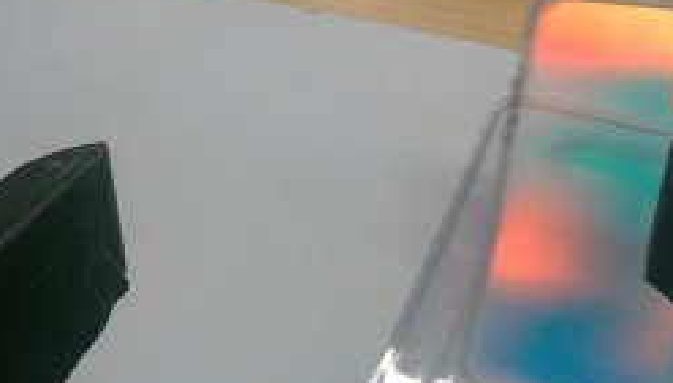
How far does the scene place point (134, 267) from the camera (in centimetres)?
29.4

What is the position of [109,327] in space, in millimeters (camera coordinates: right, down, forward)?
(-106, 64, 278)

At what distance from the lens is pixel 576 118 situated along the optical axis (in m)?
0.19

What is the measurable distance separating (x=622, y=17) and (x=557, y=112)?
3.5 centimetres

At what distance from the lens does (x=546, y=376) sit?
0.706 ft

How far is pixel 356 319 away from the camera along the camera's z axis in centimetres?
25.4

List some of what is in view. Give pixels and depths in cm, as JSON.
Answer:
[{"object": "iridescent phone case", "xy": [595, 234], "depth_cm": 19.5}]

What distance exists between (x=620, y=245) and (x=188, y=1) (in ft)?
1.06

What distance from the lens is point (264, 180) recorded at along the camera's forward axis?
0.31 m

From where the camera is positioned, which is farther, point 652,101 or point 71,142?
point 71,142

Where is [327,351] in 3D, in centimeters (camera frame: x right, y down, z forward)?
(-0.4, 6.7, 25.0)

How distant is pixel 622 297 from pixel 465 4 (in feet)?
0.78

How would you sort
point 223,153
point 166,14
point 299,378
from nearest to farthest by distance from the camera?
1. point 299,378
2. point 223,153
3. point 166,14

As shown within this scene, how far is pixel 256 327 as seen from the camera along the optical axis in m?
0.26

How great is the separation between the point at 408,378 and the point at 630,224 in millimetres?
103

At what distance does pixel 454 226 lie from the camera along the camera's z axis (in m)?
0.27

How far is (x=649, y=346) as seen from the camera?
0.644ft

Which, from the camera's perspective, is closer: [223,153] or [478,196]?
[478,196]
